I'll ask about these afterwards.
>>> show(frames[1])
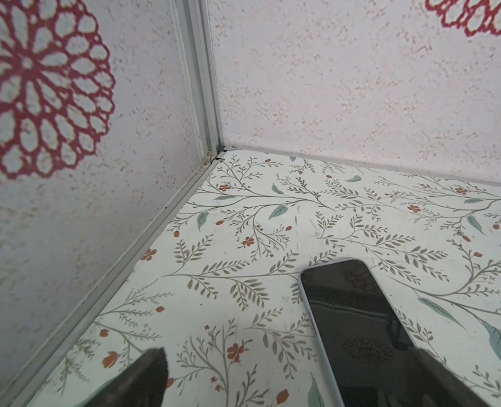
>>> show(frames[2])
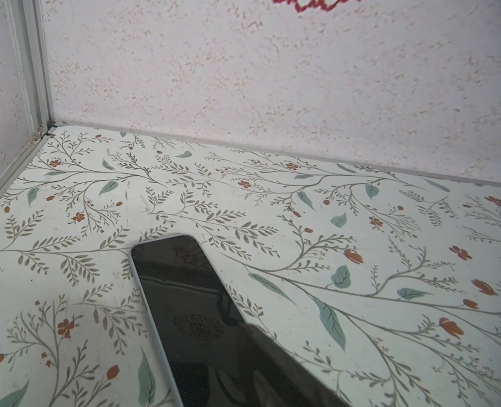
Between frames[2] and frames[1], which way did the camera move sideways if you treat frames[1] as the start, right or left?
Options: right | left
right
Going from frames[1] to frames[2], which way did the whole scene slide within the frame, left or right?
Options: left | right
left
